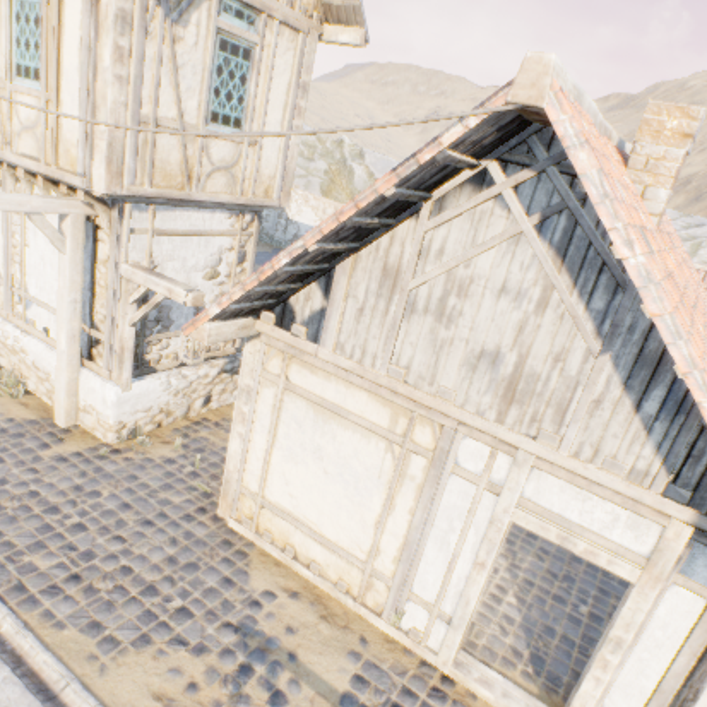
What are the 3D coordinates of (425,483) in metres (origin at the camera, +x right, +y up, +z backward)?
(0.78, -1.43, -5.94)

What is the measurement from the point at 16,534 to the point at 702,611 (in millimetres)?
7502

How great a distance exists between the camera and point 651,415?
4572 millimetres

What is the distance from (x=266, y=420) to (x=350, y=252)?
8.34 ft

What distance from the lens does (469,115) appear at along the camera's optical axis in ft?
13.5

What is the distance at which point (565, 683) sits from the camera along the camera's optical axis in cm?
645

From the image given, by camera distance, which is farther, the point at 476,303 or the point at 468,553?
the point at 468,553

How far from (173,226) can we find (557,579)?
26.8ft

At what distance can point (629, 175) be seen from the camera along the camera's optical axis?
242 inches

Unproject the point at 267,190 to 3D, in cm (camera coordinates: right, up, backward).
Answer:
(-158, 295, -1014)

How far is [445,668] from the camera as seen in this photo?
616 centimetres

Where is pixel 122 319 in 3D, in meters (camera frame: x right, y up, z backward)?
(-3.59, 0.51, -8.44)

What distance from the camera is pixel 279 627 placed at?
6258mm

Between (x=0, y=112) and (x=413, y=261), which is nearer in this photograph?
(x=413, y=261)

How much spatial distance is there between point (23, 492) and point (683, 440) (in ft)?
26.0

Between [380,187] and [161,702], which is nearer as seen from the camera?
[380,187]

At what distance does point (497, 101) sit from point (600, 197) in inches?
39.8

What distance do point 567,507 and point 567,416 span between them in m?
0.94

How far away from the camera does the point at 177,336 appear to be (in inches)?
382

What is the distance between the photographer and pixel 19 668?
506cm

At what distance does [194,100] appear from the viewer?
321 inches

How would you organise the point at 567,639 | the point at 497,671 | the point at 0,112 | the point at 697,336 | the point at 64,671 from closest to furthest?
the point at 697,336
the point at 64,671
the point at 497,671
the point at 567,639
the point at 0,112

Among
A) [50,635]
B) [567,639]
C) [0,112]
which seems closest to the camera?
[50,635]
